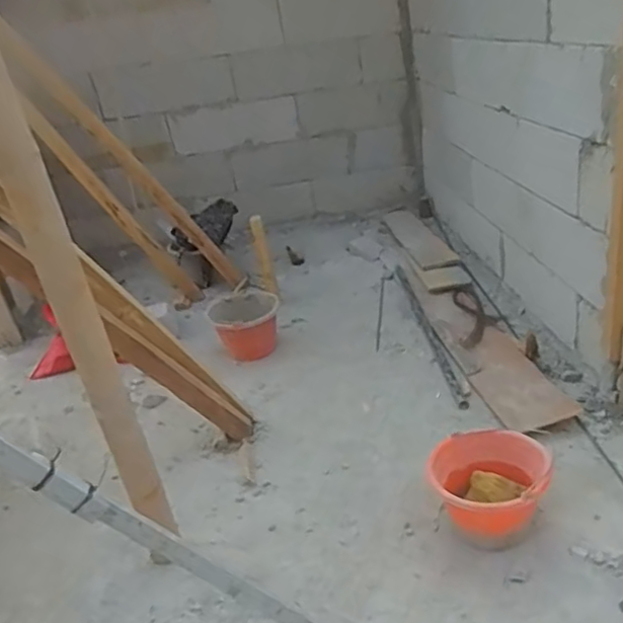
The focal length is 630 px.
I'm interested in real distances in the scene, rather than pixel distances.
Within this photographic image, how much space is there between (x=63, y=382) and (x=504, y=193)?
1.69 metres

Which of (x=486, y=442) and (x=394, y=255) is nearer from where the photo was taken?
(x=486, y=442)

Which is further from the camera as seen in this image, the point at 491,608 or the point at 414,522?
the point at 414,522

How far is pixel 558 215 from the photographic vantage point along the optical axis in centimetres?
178.3

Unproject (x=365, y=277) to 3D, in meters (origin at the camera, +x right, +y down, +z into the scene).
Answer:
(0.235, -0.143, 2.710)

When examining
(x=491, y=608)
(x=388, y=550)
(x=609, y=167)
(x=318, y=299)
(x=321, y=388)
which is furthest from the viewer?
(x=318, y=299)

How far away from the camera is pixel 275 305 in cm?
226.2

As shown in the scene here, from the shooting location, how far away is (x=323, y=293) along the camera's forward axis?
2651 millimetres

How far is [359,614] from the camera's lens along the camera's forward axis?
44.76 inches

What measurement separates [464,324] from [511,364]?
0.32 metres

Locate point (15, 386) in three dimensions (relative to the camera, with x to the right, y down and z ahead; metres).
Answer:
(-1.041, 0.276, 2.379)

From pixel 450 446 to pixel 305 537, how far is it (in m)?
0.38

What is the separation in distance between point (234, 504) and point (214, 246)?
1.55 m

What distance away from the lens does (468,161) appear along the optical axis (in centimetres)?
268.7

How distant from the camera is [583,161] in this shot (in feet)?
5.07

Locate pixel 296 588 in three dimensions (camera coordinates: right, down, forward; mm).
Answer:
(-31, 558, 1237)

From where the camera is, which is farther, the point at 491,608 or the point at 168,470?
the point at 168,470

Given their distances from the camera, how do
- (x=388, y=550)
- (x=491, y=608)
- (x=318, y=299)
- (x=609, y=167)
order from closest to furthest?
(x=491, y=608)
(x=388, y=550)
(x=609, y=167)
(x=318, y=299)

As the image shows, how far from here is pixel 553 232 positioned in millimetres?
1830

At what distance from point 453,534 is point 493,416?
44.7 centimetres

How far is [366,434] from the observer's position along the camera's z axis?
168.0 centimetres

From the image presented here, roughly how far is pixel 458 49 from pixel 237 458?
1906mm

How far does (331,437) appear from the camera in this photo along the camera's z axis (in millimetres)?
1695
